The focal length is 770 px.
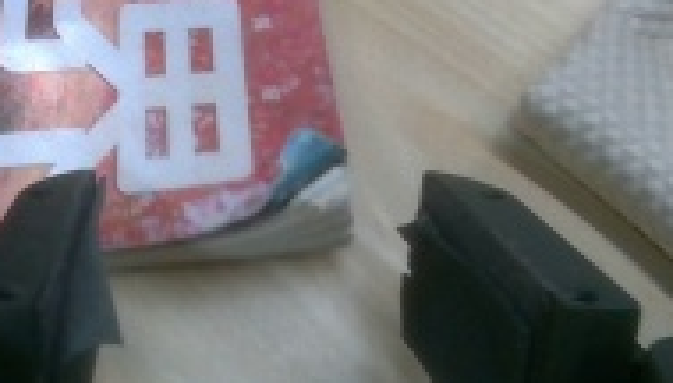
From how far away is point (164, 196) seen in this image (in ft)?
0.379

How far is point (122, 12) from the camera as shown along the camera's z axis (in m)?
0.128

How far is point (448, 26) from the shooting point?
0.471 ft

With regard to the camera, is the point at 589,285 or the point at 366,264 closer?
the point at 589,285

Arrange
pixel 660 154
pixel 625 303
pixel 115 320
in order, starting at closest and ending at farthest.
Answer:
pixel 625 303
pixel 115 320
pixel 660 154

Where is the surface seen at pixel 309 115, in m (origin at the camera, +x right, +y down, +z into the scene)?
(-0.005, -0.012, 0.125)

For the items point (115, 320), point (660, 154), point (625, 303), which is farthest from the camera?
point (660, 154)

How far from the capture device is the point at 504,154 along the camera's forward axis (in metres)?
0.134

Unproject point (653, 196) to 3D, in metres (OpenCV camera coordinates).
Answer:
(0.047, 0.001, 0.129)

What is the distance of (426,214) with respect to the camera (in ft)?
0.311

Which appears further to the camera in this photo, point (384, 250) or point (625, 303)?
point (384, 250)

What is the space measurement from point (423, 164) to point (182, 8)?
4.8 cm

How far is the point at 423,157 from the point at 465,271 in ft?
0.161

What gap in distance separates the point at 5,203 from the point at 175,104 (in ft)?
0.102

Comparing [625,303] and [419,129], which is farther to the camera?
[419,129]

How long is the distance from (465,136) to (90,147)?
2.44 inches

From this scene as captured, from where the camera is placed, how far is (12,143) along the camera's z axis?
0.379ft

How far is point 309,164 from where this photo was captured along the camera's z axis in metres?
0.121

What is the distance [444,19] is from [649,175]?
0.043 meters

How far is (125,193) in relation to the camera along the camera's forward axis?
0.115m

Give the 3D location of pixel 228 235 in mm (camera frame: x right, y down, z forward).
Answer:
(-16, 7, 115)

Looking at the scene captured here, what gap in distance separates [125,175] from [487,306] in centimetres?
6.1

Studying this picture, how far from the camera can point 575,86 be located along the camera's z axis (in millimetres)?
132
